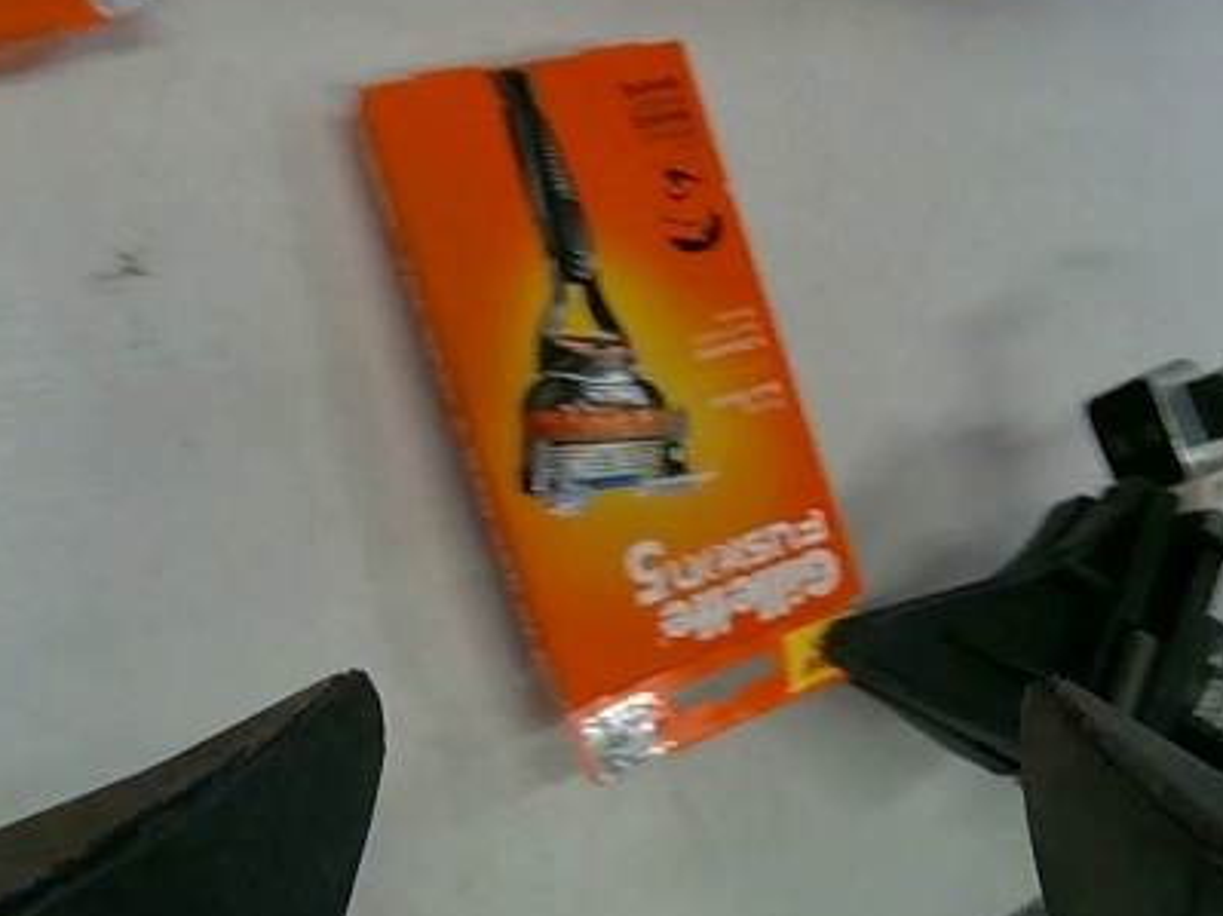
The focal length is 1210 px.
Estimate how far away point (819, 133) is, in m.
0.46
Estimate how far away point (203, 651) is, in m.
0.31
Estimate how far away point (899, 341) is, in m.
0.49
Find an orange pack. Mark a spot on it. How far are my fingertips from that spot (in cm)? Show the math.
Where the fingertips would meet: at (703, 697), depth: about 14.9 cm
Orange pack: at (599, 323), depth: about 34.3 cm
Ahead = object depth - fingertip depth = 34.3 - 14.9 = 19.4 cm
Right of the fingertips: about -3.6 cm
Down from the fingertips: about -8.4 cm
Distance = sqrt(ahead^2 + right^2 + down^2) = sqrt(19.4^2 + (-3.6)^2 + (-8.4)^2) = 21.4 cm
